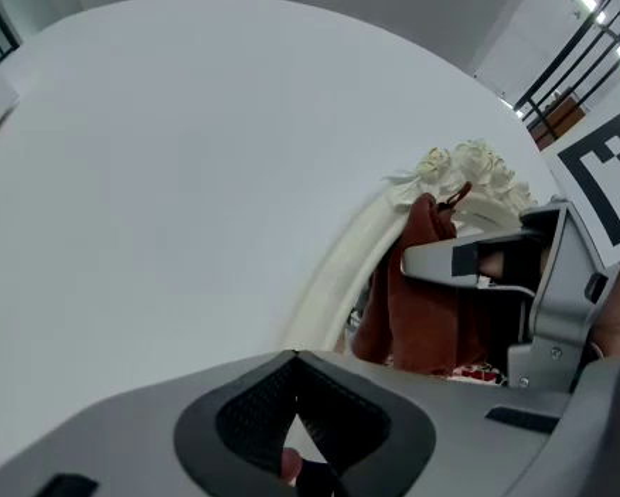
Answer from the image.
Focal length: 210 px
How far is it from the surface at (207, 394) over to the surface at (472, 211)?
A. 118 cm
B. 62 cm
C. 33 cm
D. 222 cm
C

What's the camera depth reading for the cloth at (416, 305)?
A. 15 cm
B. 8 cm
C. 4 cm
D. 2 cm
A

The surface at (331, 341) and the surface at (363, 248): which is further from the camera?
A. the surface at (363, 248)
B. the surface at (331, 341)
A

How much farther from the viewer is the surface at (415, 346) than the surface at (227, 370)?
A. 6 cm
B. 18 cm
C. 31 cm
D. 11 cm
A

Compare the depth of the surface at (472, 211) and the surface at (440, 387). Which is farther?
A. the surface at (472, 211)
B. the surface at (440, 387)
A

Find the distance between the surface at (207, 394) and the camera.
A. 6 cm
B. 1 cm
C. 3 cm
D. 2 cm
A

